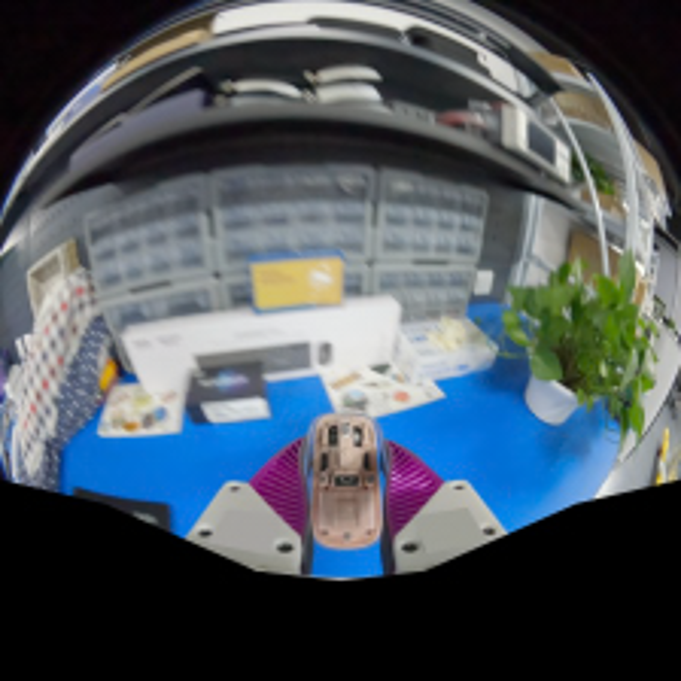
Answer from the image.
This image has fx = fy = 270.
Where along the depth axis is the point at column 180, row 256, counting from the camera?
15.6 inches
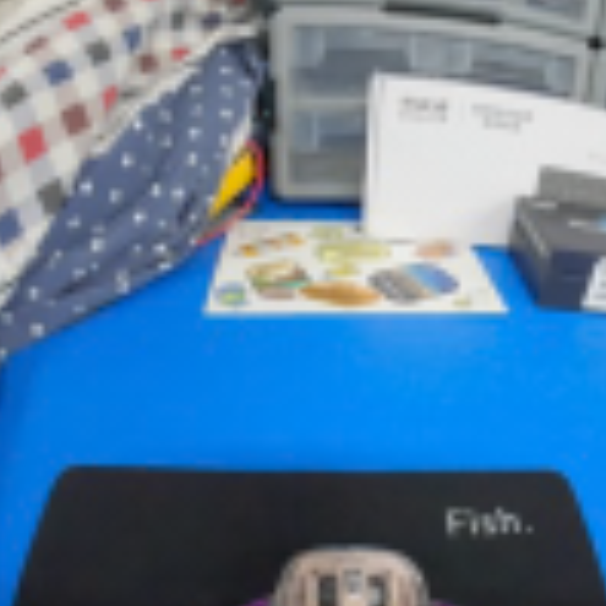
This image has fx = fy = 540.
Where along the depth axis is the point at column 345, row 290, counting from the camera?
15.3 inches
